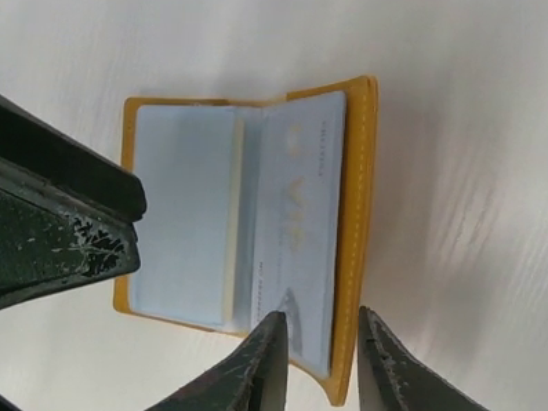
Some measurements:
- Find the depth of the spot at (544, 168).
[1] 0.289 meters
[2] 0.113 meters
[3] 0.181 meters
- [3]
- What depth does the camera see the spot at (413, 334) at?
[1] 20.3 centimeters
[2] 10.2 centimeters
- [1]
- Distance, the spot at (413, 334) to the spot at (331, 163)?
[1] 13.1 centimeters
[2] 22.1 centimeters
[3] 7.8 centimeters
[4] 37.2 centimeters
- [3]
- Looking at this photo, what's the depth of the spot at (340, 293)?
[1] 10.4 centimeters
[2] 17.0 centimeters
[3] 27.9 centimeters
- [2]
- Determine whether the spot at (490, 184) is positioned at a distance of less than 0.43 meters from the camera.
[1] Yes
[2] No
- [1]
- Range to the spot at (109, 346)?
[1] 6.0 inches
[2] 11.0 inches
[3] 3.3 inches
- [2]
